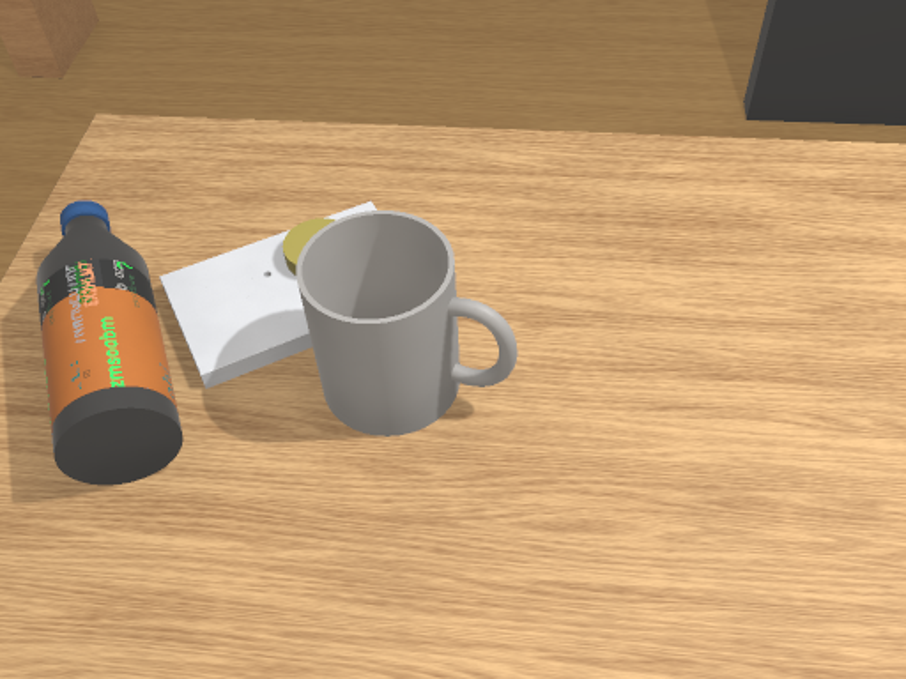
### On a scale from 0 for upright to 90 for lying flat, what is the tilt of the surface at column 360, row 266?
0°

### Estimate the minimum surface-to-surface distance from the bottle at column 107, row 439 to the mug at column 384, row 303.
8 cm

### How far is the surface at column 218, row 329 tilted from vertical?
90°

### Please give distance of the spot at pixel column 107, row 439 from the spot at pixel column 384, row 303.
18 cm

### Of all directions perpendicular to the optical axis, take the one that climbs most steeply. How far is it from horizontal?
40°

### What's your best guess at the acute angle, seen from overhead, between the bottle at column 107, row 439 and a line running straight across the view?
70°

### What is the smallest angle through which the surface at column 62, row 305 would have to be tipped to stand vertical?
67°

